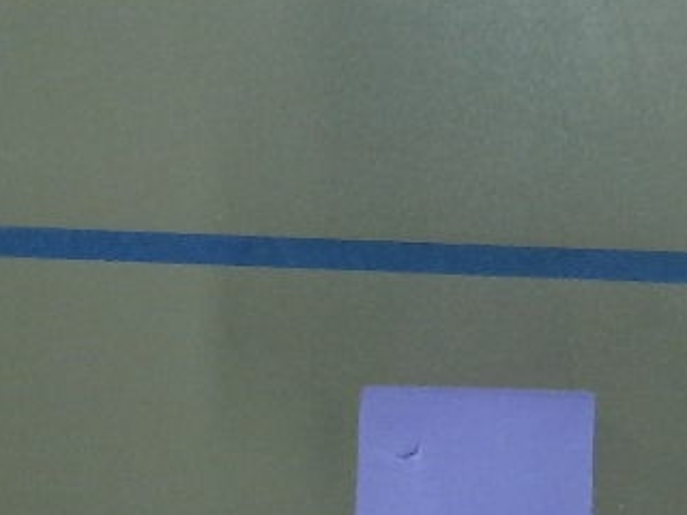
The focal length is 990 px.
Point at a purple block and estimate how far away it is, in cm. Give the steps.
Pixel: (475, 475)
Edge pixels: (357, 505), (590, 511)
Size in the image = sqrt((590 - 357)^2 + (511 - 505)^2) = 233 px
Actual size ≈ 6.0 cm
Distance from the camera = focal length * actual size / size in the image = 990 * 6.0 / 233 = 25.5 cm
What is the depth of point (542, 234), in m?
0.321
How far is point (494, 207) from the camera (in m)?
0.322
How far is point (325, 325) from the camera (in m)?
0.320
